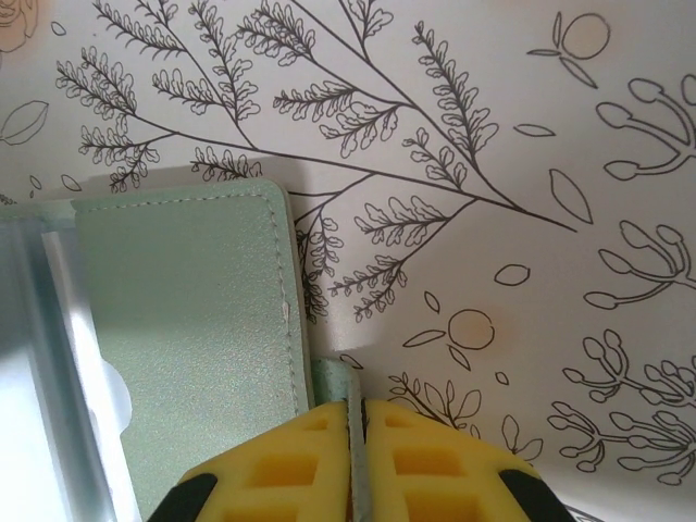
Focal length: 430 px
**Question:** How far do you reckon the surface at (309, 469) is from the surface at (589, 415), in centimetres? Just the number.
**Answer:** 5.5

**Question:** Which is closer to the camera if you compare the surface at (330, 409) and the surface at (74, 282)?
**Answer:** surface at (330, 409)

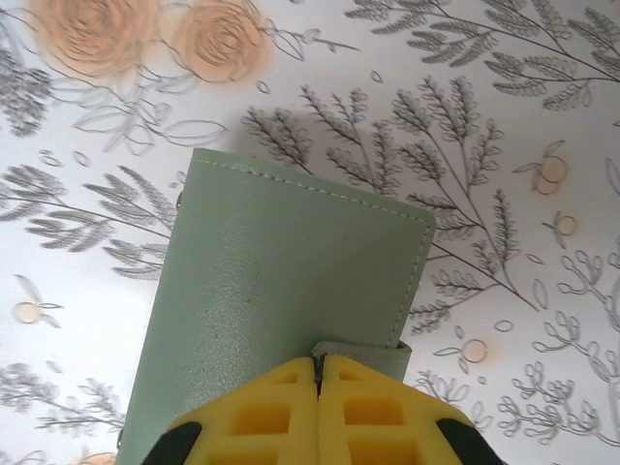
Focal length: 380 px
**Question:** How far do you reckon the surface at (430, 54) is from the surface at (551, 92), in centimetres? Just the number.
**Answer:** 4.3

